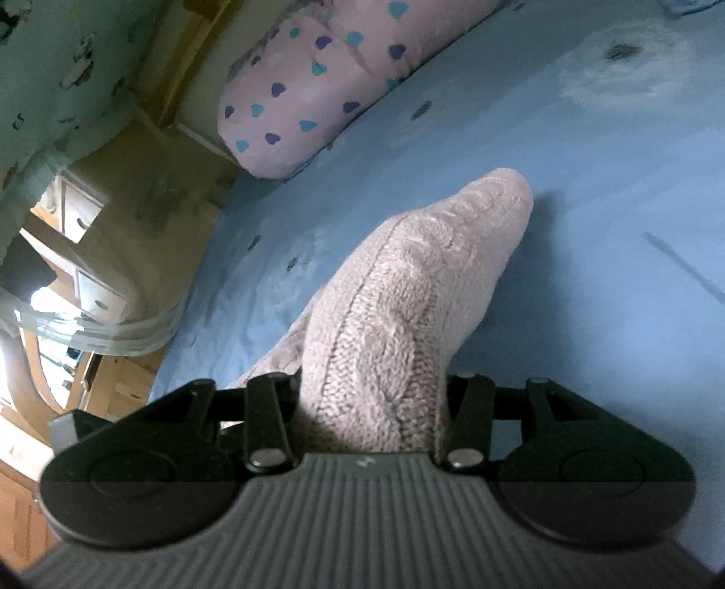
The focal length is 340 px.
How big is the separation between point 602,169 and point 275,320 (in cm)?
48.5

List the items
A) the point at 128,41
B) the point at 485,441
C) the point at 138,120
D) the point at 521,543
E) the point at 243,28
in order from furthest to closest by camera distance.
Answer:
1. the point at 138,120
2. the point at 243,28
3. the point at 128,41
4. the point at 485,441
5. the point at 521,543

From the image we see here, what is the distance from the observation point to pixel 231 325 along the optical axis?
0.715 metres

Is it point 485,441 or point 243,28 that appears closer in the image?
point 485,441

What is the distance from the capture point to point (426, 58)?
660 millimetres

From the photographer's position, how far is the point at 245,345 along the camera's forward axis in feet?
1.899

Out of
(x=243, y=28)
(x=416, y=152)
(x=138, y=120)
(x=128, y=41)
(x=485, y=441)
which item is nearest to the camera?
(x=485, y=441)

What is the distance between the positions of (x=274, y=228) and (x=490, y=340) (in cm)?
73.1

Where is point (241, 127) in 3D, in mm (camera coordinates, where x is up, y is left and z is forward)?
(430, 356, 819)

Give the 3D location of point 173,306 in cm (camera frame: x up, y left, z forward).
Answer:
(-9.3, 73.5, 110.9)

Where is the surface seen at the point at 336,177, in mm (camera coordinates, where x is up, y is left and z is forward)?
(221, 68, 687)

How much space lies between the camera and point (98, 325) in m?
0.827

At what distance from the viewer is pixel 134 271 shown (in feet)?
3.346

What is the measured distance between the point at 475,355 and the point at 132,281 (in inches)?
48.04

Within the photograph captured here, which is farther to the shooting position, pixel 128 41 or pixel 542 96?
pixel 128 41

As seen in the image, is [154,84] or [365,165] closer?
[365,165]

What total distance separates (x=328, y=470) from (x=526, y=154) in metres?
0.305

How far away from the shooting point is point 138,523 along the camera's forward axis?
0.107ft

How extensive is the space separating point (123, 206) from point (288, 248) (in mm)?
925

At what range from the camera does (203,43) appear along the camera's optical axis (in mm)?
952

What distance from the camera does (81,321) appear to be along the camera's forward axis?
2.540 feet

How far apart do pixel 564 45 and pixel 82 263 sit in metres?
1.396

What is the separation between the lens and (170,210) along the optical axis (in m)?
1.227
